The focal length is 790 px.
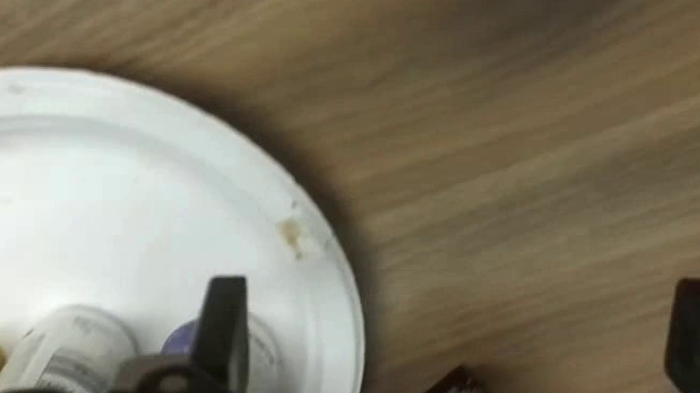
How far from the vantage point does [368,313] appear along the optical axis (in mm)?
310

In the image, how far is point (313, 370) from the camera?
30.3 cm

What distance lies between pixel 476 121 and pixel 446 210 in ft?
0.117

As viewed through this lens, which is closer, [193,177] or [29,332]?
[193,177]

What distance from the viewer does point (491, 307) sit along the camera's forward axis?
12.14 inches

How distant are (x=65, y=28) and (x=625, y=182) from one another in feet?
0.664

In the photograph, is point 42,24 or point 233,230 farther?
point 233,230

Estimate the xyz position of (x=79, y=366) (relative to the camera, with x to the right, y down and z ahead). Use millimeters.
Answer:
(-96, 60, 275)

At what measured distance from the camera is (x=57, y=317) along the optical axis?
11.83 inches

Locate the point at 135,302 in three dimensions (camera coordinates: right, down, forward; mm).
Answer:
(-84, 41, 306)

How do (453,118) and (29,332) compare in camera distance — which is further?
(29,332)

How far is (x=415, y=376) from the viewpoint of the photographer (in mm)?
322

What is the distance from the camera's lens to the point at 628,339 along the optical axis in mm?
314

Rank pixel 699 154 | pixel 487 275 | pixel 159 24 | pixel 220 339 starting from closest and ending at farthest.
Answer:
pixel 220 339 → pixel 159 24 → pixel 699 154 → pixel 487 275

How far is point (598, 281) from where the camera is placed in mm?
304

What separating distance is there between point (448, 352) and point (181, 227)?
11.7 cm

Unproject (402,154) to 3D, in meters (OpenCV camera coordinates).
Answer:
(0.018, -0.015, 0.282)

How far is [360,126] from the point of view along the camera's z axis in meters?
0.277

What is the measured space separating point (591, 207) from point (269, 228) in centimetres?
11.7

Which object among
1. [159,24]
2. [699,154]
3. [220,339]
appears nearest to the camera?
[220,339]

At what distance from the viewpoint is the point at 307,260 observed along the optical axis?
277mm

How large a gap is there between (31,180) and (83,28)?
6.1cm

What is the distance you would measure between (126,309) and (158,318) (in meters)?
0.013
